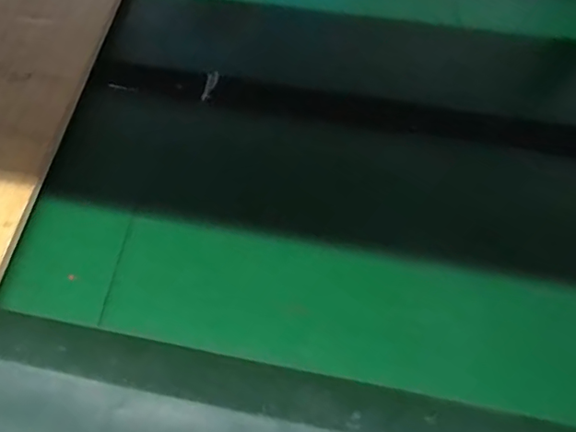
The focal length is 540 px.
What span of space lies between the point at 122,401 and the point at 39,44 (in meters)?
0.42

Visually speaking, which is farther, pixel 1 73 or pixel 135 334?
pixel 1 73

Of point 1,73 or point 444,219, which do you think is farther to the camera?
point 444,219

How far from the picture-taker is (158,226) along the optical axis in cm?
48.1

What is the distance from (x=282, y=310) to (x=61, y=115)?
0.28 meters

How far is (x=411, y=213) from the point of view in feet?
2.28

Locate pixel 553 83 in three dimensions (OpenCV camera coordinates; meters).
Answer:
(0.411, -0.210, 1.052)

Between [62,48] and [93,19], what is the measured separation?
6.1cm

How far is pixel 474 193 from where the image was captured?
695 mm

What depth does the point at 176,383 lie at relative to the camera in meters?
0.39

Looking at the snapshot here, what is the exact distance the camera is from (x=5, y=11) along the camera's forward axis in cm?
60.1

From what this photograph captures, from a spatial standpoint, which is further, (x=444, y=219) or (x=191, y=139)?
(x=444, y=219)

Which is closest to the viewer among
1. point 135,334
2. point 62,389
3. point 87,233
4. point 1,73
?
point 62,389

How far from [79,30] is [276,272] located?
1.203ft

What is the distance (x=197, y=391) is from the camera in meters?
0.39

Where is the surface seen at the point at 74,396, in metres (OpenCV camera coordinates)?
(-0.154, 0.131, 0.360)

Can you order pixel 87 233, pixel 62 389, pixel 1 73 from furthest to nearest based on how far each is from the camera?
pixel 1 73
pixel 87 233
pixel 62 389

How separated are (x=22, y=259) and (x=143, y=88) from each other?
0.26m

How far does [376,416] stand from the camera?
403 mm

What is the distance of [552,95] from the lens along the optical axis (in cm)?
102.9

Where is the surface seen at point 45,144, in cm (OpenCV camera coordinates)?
(-23.0, -7.0, 48.5)

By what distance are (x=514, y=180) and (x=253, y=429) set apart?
45.4 centimetres

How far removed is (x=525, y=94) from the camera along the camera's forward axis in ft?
3.54
